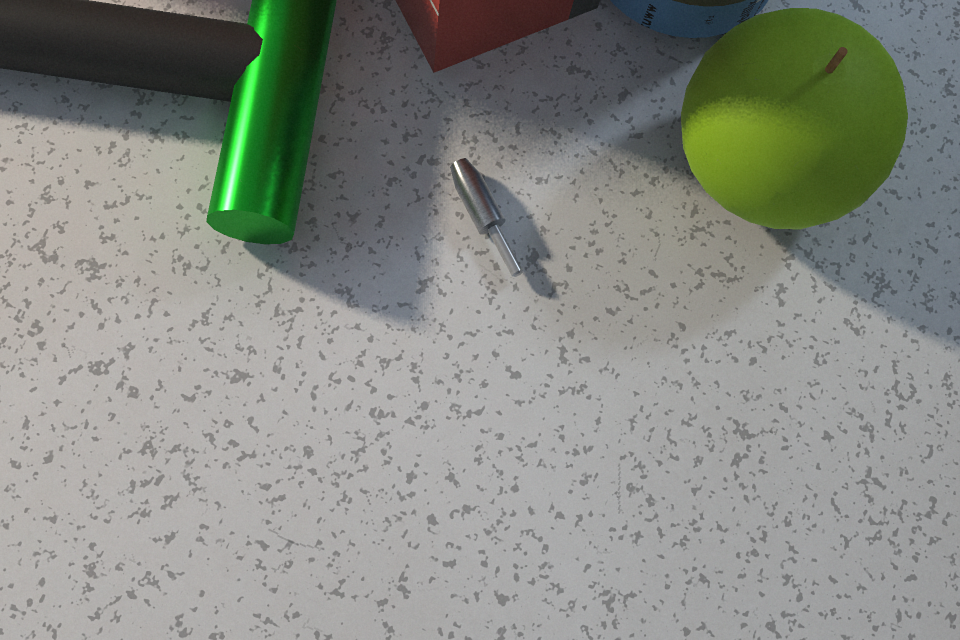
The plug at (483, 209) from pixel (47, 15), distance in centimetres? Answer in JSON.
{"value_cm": 14.6}
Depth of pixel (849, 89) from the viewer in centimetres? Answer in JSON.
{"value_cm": 31.7}
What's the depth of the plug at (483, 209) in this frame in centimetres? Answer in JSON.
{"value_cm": 35.4}
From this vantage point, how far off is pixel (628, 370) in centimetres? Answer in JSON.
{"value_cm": 35.2}
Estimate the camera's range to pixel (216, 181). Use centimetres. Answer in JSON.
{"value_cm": 33.8}
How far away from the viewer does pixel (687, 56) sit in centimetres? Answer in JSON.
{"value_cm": 38.7}
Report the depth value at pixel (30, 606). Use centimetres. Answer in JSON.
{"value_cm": 31.7}
